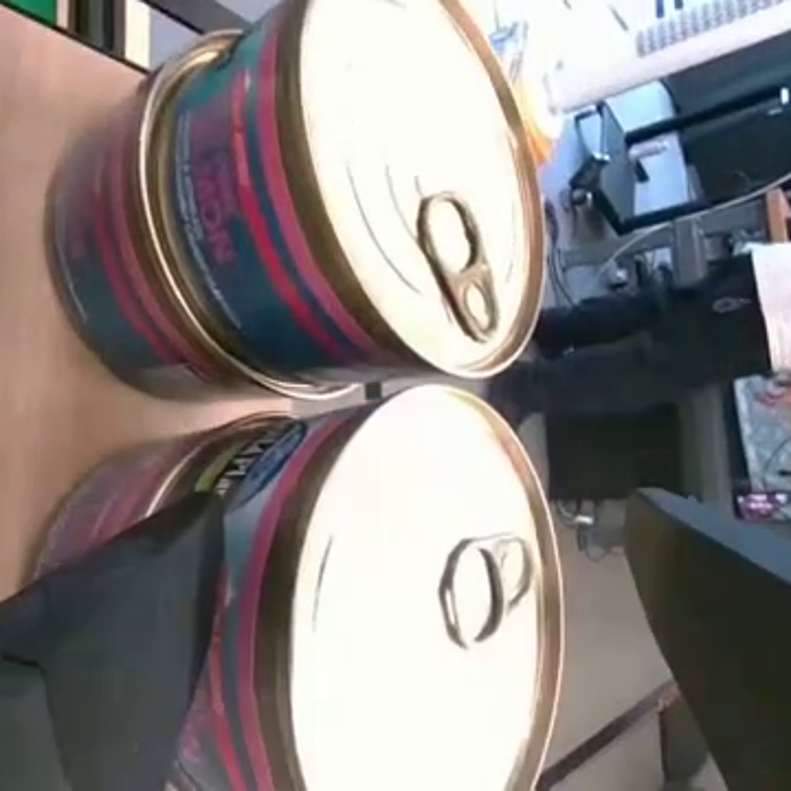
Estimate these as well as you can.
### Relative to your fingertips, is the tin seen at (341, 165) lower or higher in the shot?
The tin seen at (341, 165) is higher in the shot.

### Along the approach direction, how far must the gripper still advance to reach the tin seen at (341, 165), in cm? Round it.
I'd say 3 cm.

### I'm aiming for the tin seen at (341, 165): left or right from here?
Left, I think.

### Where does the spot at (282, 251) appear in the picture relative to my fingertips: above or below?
In the picture, the spot at (282, 251) is above the fingertips.

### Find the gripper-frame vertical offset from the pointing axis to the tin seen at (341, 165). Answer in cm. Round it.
Move 5 cm up.

